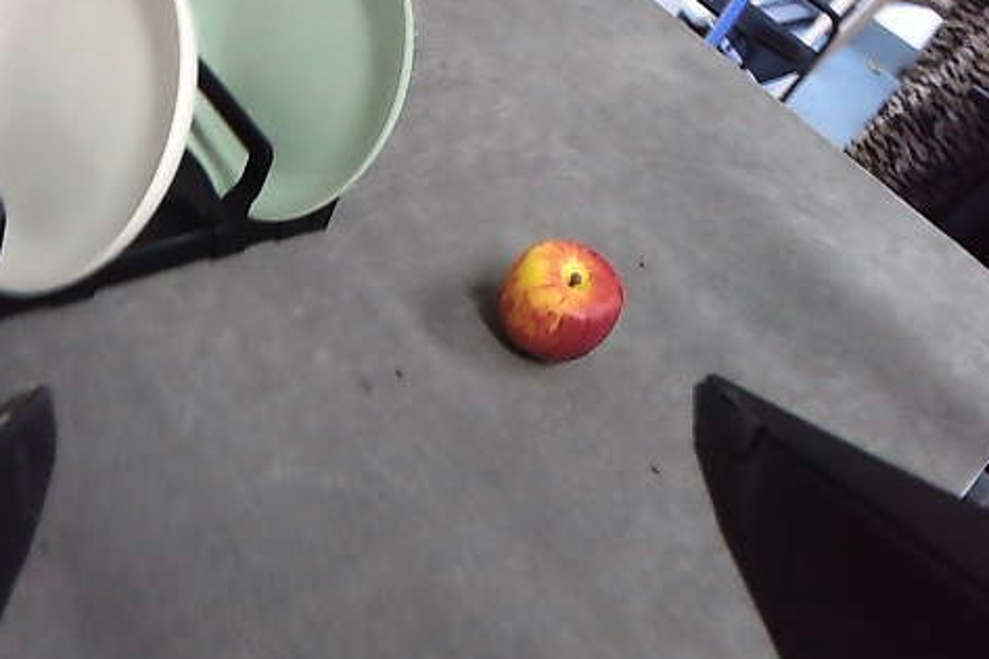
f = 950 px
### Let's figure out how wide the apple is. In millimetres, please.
A grasp on the apple requires a jaw opening of about 72 mm.

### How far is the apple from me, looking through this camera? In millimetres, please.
From the viewpoint of this photo, the apple is 566 mm away.

